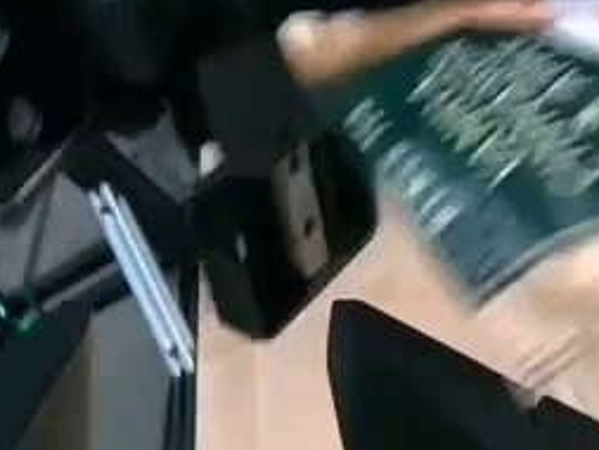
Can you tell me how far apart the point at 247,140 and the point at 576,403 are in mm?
285

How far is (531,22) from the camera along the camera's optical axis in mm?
114

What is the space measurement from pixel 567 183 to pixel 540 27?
31mm

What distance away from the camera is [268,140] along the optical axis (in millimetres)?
162

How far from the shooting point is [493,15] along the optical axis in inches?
4.73

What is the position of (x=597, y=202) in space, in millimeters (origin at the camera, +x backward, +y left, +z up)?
(-88, -31, 2)

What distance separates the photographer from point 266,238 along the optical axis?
7.69 inches

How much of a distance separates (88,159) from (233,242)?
40.3 cm

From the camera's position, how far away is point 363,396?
9.6 cm

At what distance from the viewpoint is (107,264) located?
700 millimetres

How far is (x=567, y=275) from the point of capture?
0.084m

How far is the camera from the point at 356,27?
0.138 metres

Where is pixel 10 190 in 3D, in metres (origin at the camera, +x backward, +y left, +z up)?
(-0.139, 0.055, 0.006)

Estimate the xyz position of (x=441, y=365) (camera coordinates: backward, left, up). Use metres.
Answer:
(-0.086, -0.014, -0.015)

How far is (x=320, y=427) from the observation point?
0.465 meters

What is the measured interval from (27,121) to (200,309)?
0.462m

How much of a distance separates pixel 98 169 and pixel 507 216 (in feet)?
1.670
